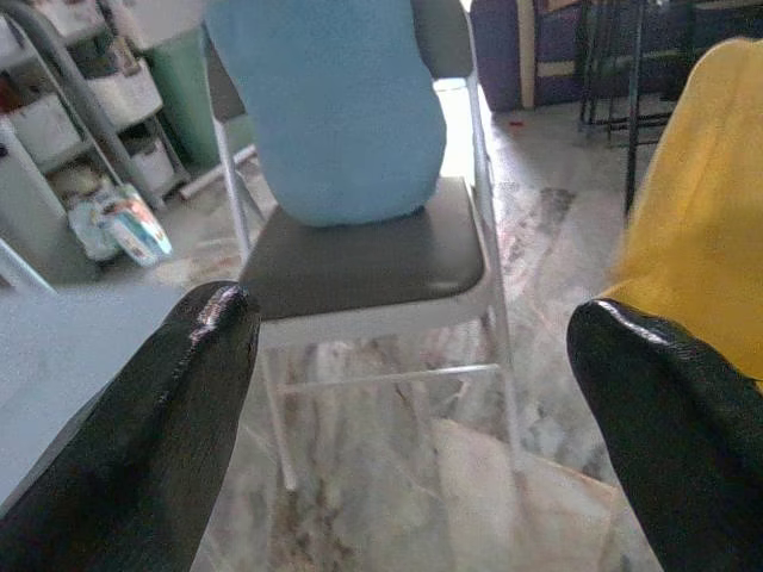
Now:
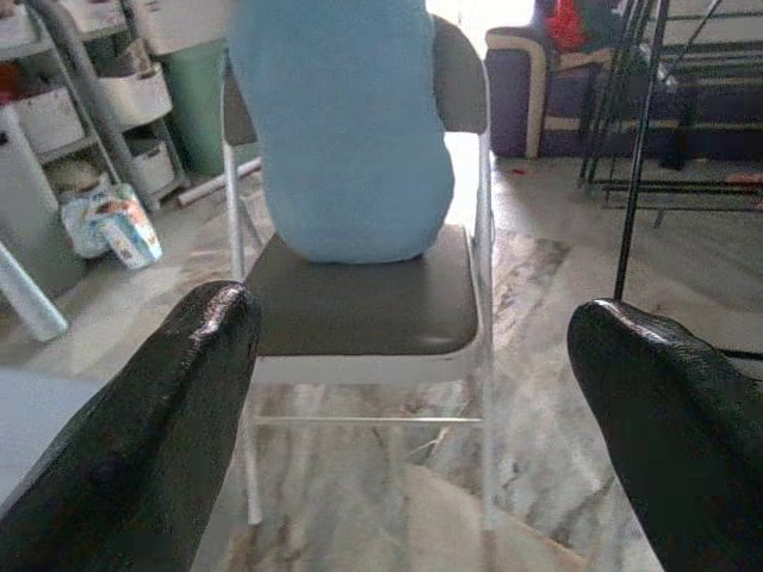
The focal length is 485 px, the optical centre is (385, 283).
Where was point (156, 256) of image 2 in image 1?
[166, 251]
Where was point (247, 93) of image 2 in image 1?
[230, 64]
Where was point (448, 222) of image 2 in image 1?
[447, 173]
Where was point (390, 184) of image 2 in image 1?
[383, 138]
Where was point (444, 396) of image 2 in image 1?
[462, 351]
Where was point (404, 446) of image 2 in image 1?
[429, 402]
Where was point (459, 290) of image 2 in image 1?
[463, 236]
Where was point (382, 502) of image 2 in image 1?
[412, 456]
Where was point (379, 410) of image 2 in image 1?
[400, 371]
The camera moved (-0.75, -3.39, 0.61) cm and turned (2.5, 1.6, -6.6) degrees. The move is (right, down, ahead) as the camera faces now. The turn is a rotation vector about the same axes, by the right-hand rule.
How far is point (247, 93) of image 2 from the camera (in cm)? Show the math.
In image 1: (230, 64)
Lens distortion: small
With the camera's turn undone = (230, 64) rotated by (-2.5, -1.6, 6.6) degrees = (243, 70)
Disparity in y = 70 − 93 = -23 px
Pixels from centre = 70 − 283 = -213 px
Depth = (focal length × move down − pixels from centre × move ahead) / disparity = (485 × (-3.39) − (-213) × 0.61) / (-23) = (-1644.15 − (-129.93)) / (-23) = -1514.22 / (-23) = 65.8 cm
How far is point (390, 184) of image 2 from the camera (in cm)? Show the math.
In image 1: (383, 138)
Lens distortion: small
With the camera's turn undone = (383, 138) rotated by (-2.5, -1.6, 6.6) degrees = (385, 161)
Disparity in y = 161 − 184 = -23 px
Pixels from centre = 161 − 283 = -122 px
Depth = (focal length × move down − pixels from centre × move ahead) / disparity = (485 × (-3.39) − (-122) × 0.61) / (-23) = (-1644.15 − (-74.42)) / (-23) = -1569.73 / (-23) = 68.2 cm
